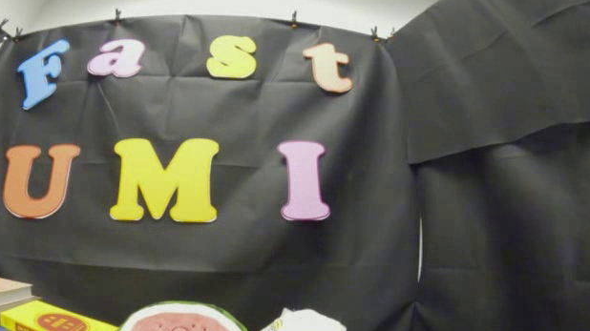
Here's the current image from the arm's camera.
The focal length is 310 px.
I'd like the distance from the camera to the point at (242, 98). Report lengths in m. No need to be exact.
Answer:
1.11 m
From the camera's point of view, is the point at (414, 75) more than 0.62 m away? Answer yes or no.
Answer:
yes
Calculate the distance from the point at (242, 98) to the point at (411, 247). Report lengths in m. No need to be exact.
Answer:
0.87 m
